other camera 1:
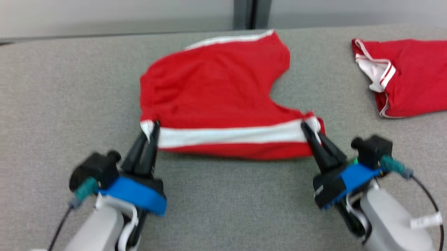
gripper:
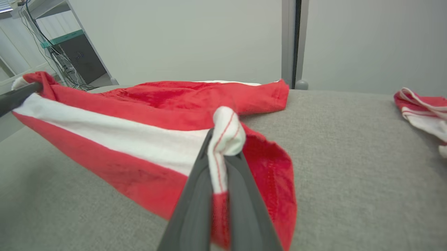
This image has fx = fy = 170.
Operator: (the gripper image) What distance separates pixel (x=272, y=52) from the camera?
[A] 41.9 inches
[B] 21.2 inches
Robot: [B] 21.2 inches
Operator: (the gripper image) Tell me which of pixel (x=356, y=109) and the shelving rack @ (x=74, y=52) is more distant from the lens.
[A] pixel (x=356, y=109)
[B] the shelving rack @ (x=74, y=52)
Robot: [B] the shelving rack @ (x=74, y=52)
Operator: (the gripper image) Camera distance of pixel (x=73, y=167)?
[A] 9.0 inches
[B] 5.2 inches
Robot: [A] 9.0 inches
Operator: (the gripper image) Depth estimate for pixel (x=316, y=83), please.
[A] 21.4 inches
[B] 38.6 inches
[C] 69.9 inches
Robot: [A] 21.4 inches
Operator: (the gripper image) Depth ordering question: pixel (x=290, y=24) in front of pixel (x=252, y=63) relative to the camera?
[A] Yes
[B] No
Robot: [A] Yes
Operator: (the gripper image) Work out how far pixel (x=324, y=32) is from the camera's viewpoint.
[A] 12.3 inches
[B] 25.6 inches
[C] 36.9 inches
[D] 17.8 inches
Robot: [D] 17.8 inches
